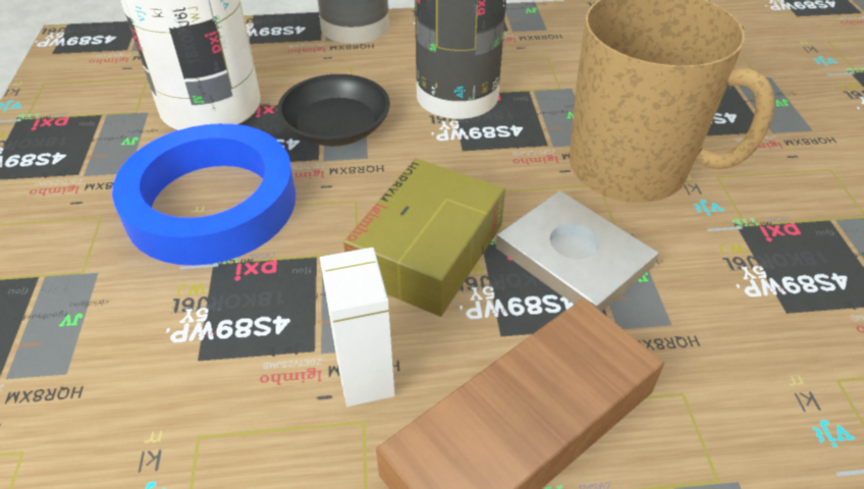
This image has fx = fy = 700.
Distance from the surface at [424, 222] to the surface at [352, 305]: 110 millimetres
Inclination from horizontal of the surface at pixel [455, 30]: 90 degrees
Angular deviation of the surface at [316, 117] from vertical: 90 degrees
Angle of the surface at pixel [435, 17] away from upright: 0 degrees
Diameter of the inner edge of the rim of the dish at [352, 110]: 74 millimetres
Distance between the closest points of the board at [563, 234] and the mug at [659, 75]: 26 millimetres
